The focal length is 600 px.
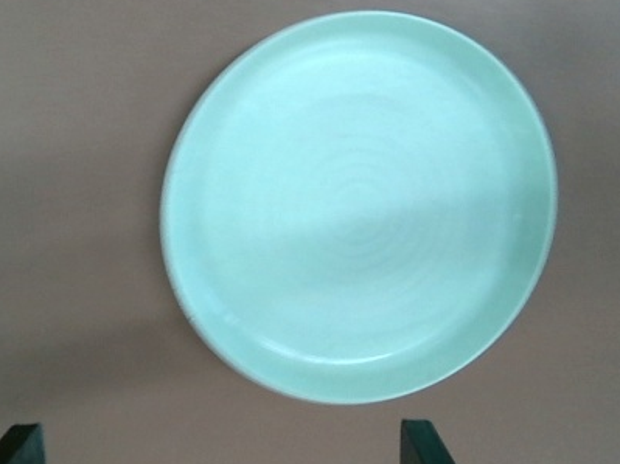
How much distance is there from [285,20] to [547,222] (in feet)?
0.526

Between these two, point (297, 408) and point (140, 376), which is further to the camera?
point (297, 408)

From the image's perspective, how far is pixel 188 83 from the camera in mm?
266

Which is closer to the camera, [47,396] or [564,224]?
[47,396]

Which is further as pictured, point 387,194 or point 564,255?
point 564,255

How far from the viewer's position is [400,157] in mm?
293

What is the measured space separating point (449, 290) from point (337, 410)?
3.34 inches

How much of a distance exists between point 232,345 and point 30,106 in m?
0.145

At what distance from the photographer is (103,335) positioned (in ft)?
0.934

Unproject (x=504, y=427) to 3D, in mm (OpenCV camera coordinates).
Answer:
(105, 107, 341)

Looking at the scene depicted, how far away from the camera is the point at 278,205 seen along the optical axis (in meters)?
0.286

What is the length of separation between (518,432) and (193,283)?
0.652 ft

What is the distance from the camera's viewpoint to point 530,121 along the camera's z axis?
29.5 centimetres

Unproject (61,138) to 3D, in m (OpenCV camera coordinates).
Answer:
(-0.111, -0.042, 0.260)

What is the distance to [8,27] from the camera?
24.5cm

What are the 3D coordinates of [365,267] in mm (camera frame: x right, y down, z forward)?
(27, 17, 302)

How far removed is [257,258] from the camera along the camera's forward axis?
0.952 feet

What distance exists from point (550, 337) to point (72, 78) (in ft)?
0.903

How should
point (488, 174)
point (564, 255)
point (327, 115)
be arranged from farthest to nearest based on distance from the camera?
1. point (564, 255)
2. point (488, 174)
3. point (327, 115)

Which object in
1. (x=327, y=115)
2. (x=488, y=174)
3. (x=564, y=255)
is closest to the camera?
(x=327, y=115)

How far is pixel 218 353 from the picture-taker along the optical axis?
0.951ft

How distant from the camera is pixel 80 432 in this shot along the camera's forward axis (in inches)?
11.55

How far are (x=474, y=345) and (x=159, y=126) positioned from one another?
0.191 m
